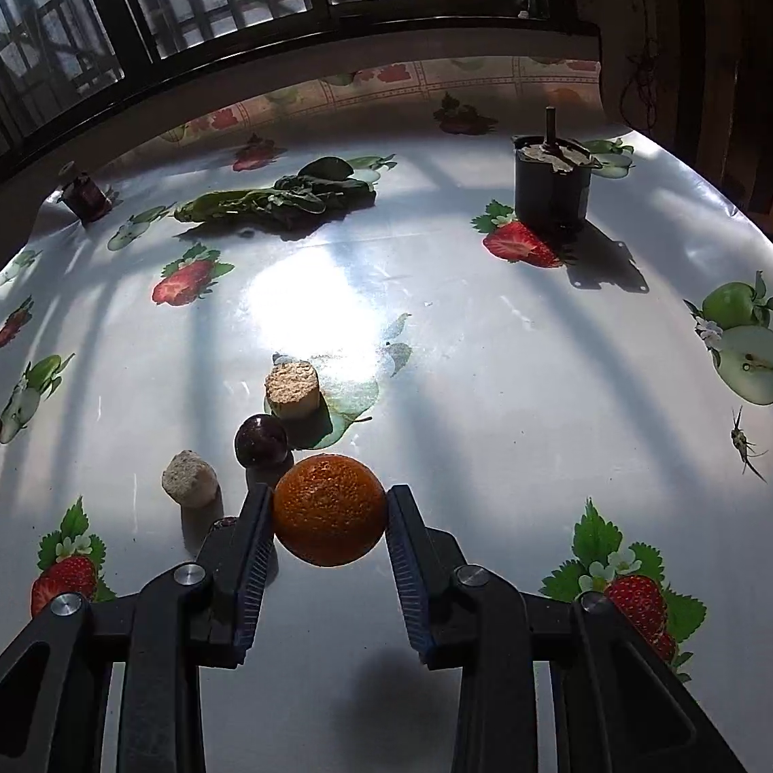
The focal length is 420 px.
If the dark plum slid sideways at a constant speed, which way, right or left, would get it out of the photo sooner?
left
Making a collage where they overlap and the real depth order is kept, which of the dark plum or the tangerine located at x=329, y=509 goes behind?
the dark plum
If the tangerine located at x=329, y=509 and the dark plum were lined up directly in front of the lens without changing how far each is from it, which would stay fully visible, the tangerine located at x=329, y=509 or the dark plum?
the tangerine
If the dark plum were nudged away from the picture's centre line, which way would it travel, left or right?
left
